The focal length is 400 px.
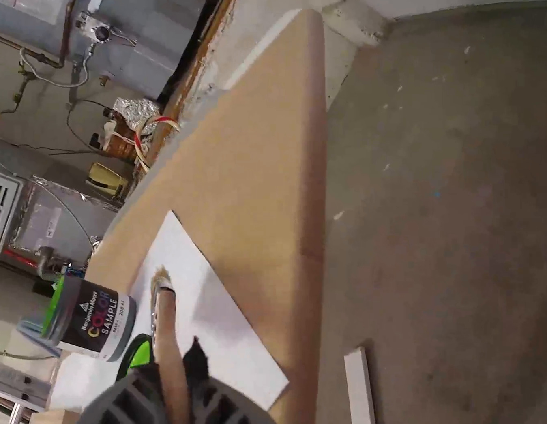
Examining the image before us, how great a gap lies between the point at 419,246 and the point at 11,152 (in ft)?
5.68

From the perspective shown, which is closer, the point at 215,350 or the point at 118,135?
the point at 215,350

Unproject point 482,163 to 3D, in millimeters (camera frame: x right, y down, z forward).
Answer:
(524, -124, 1059)

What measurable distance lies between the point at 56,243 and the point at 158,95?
839 mm

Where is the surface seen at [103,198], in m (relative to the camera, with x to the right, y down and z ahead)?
(-0.777, -0.083, 1.762)

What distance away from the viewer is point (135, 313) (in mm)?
364

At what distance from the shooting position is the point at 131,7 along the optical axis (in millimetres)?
1487

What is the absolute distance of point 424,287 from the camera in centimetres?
103.5

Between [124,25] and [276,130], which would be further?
[124,25]

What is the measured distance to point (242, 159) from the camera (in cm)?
30.2

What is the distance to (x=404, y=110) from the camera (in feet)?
4.55

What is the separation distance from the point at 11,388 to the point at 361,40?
1.95 meters

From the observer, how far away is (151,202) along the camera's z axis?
486 mm

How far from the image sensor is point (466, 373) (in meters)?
0.85

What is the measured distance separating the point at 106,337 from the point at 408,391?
81.9 cm

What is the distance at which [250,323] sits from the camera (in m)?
0.20

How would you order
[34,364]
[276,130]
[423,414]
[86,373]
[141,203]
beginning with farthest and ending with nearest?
[34,364] → [423,414] → [141,203] → [86,373] → [276,130]

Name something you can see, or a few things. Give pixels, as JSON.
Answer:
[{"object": "handle", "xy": [175, 345]}]
